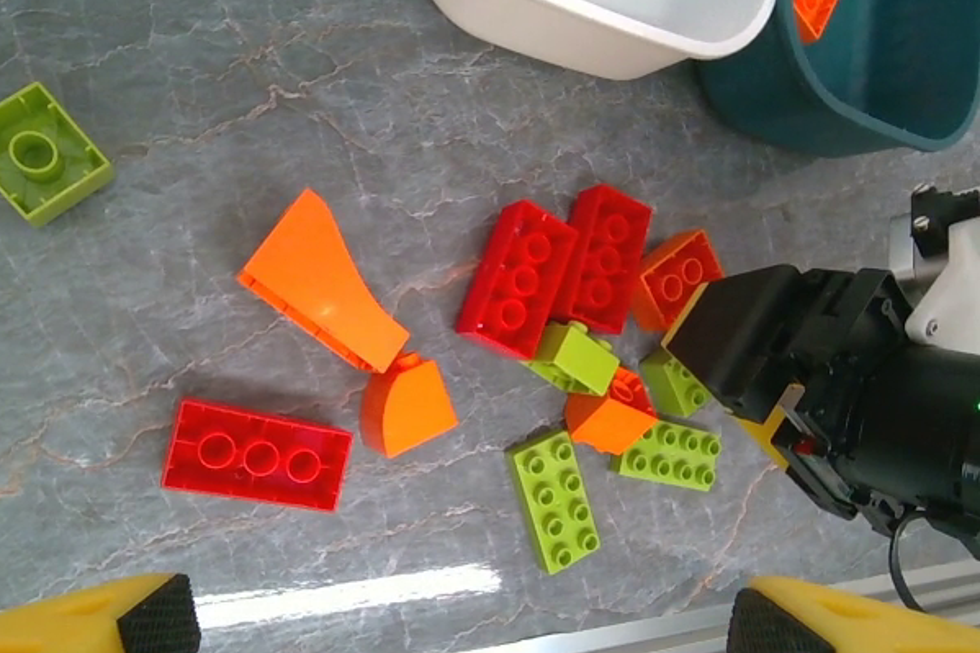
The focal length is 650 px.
Suppose the image is mirrored across its vertical midline. Is the orange slope then right or left of centre?
=> right
After a horizontal flip of the picture, would the square green brick at (31, 153) sit further to the right or left than the flat red brick at (254, 455)?
=> right
When laying out callouts, which side of the long green brick at (557, 498), right or left, is nearer the gripper?
=> left
If the long green brick at (557, 498) were moved to exactly where the square green brick at (31, 153) is, would it look smaller in the photo?
=> no
Gust hitting the orange slope on its centre-facing side: would it move right or left in the photo?
=> left
A mislabeled point sits on the flat red brick at (254, 455) although it was supposed to mark the square green brick at (31, 153). Is the mistake an offset to the right or left?
=> right
